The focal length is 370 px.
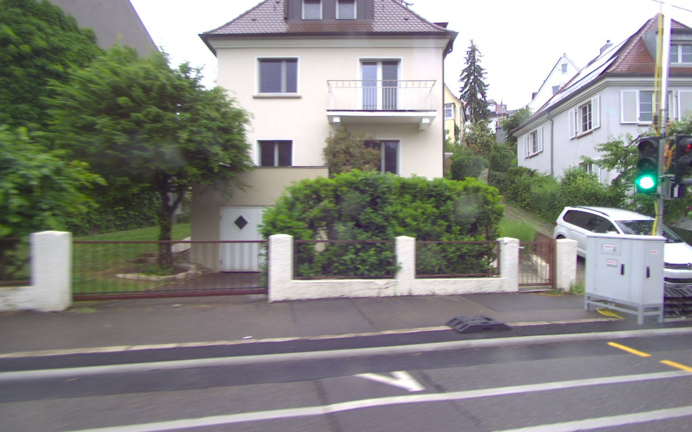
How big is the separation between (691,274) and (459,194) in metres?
6.26

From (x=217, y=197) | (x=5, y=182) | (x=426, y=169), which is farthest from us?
(x=426, y=169)

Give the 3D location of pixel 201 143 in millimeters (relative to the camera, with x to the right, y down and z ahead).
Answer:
(-3487, -1681, 9015)

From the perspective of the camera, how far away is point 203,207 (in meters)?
12.0

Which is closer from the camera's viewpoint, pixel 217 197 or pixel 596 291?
pixel 596 291

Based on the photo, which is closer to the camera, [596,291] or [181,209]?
[596,291]

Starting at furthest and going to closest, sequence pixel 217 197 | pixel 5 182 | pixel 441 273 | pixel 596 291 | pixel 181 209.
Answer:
1. pixel 181 209
2. pixel 217 197
3. pixel 441 273
4. pixel 596 291
5. pixel 5 182

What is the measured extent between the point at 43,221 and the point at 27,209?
0.90 ft

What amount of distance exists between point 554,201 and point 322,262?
13.7 metres

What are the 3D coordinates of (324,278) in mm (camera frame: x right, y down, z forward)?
(-393, 1111, 6806)

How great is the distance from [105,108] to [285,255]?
602 cm

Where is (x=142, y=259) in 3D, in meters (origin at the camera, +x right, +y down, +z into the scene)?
(-6.49, 1.34, 11.93)

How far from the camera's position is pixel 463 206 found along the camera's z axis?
7.90 metres

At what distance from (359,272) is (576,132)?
1880cm

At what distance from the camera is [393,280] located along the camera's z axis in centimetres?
710

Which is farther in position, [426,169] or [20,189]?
[426,169]

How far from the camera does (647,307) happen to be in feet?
19.2

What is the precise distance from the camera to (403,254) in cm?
715

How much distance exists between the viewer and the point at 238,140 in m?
9.39

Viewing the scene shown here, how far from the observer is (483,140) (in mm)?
49127

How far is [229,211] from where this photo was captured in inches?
474

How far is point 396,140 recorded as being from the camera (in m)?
14.0

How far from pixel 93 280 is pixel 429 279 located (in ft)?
24.6
